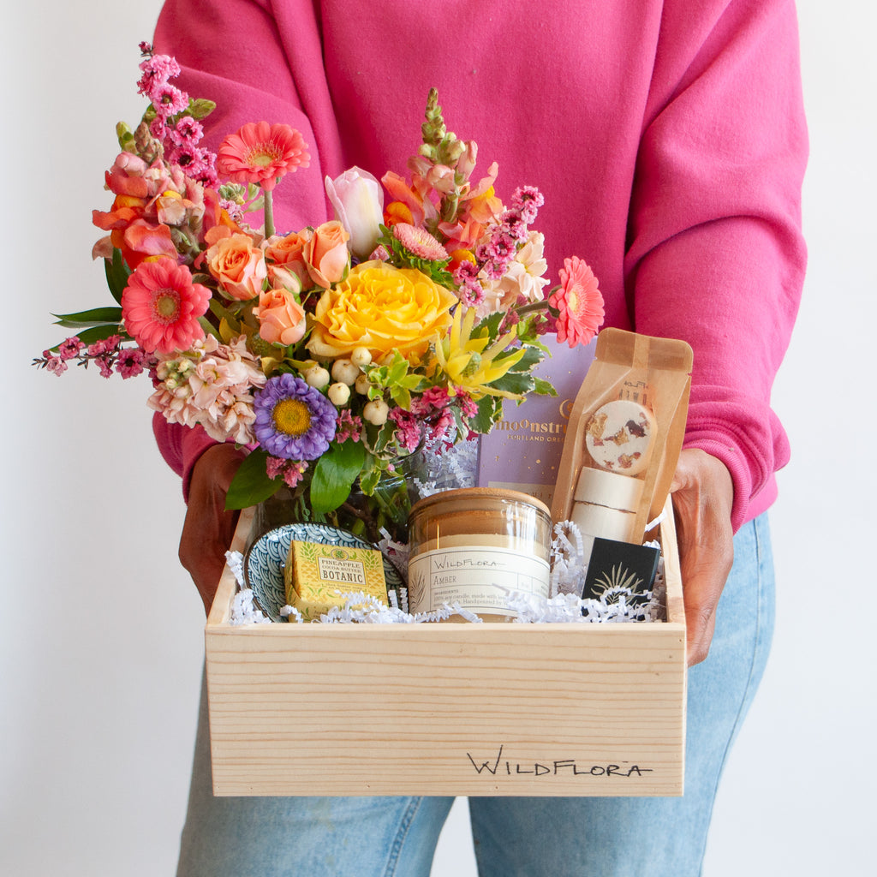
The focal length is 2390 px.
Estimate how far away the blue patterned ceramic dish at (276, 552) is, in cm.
145.6
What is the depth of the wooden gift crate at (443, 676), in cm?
138.2
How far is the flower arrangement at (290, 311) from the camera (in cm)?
138.8
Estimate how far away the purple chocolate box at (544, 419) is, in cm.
155.0
